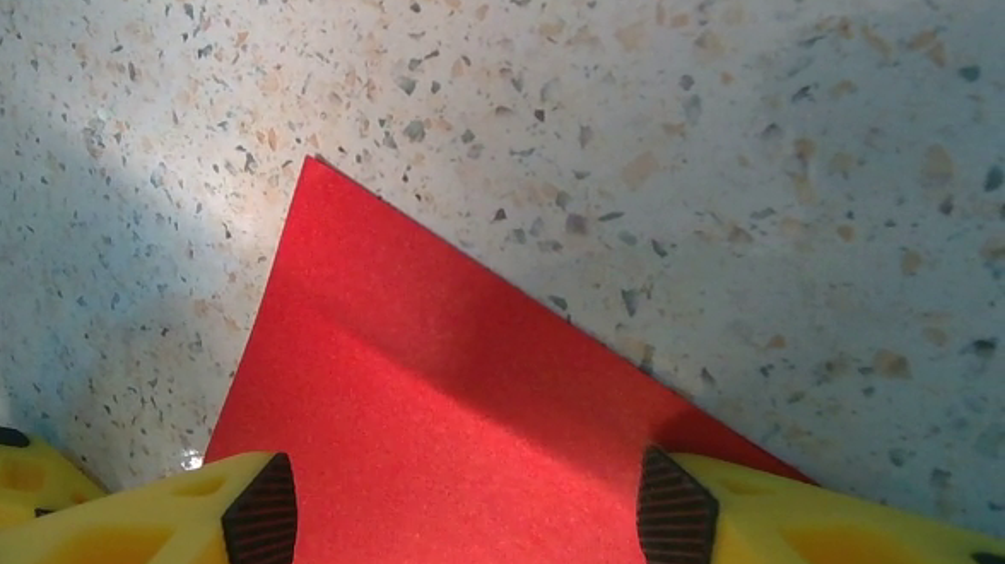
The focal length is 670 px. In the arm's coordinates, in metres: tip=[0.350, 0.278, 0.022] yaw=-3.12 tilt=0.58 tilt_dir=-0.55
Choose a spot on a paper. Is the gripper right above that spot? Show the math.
Paper: at (458, 419)
Going straight down, the gripper lands at: (507, 450)
Gap right in the image ≈ -0.008 m
Gap up in the image ≈ 0.003 m
Image right, in the arm's axes = (cos(yaw), sin(yaw)) = (cos(-3.12), sin(-3.12)) = (-1.000, -0.022)
Image up, in the arm's axes = (-sin(yaw), cos(yaw)) = (0.022, -1.000)
Move = gap right × image right + gap up × image up = -0.008 × (-1.000, -0.022) + 0.003 × (0.022, -1.000) = (0.008, -0.003) m
Goal = tip + move = (0.350, 0.278) + (0.008, -0.003) = (0.358, 0.275) m
Distance to move = √(0.008² + (-0.003)²) = 0.009 m
Lined up (within 0.02 m)? 0.009 < 0.02, so yes
